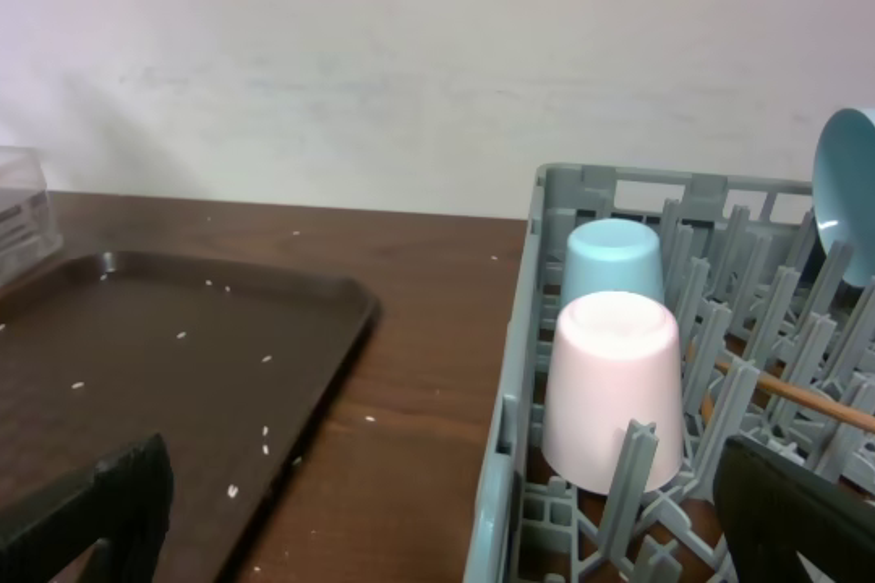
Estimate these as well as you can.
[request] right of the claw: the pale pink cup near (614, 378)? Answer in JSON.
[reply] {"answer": true}
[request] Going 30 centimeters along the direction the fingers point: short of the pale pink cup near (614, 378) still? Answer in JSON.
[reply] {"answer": false}
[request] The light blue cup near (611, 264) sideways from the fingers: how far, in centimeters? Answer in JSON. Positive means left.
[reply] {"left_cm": -9.2}
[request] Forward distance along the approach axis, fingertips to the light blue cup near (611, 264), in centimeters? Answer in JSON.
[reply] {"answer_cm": 21.3}
